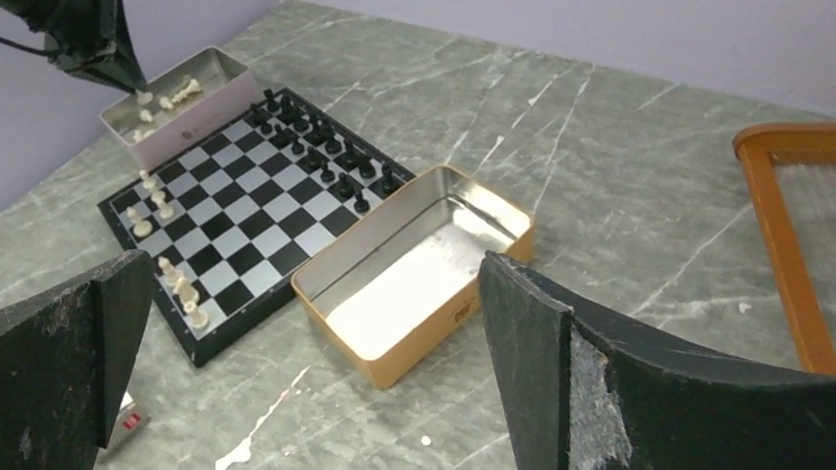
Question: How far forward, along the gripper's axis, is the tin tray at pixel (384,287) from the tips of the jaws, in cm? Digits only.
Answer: 18.8

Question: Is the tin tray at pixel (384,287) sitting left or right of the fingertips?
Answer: right

